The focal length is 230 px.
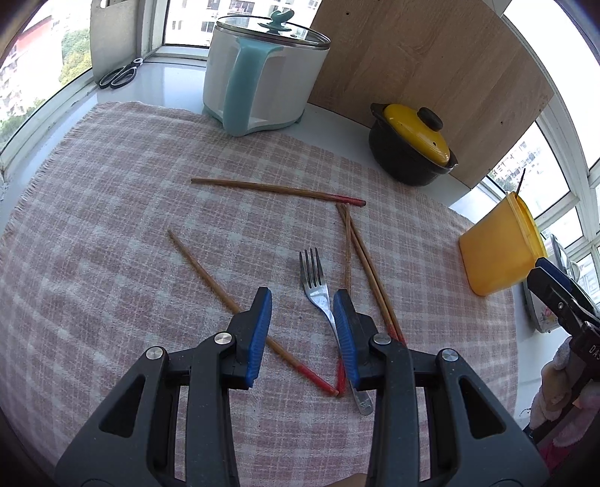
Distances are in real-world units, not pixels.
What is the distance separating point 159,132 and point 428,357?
359mm

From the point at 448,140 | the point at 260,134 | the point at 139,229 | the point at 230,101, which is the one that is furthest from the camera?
the point at 448,140

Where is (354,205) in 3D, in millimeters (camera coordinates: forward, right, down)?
(297, 71, -41)

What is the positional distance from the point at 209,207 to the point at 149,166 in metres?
0.10

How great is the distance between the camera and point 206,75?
0.829ft

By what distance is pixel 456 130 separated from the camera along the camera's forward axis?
39.0cm

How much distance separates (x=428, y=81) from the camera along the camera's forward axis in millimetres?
321

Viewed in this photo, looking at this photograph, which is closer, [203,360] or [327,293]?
[203,360]

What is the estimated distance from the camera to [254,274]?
0.21m

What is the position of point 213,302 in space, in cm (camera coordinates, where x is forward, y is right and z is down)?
(18.7, -7.6, 5.7)

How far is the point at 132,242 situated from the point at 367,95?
1.480 ft

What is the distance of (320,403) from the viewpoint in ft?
0.56

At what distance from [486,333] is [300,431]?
1.134 ft

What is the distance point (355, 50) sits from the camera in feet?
1.00

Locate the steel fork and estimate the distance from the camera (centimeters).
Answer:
[314, 279], 22.6 centimeters

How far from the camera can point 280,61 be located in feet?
0.68

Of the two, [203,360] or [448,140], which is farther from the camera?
[448,140]

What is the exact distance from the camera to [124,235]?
0.594 ft
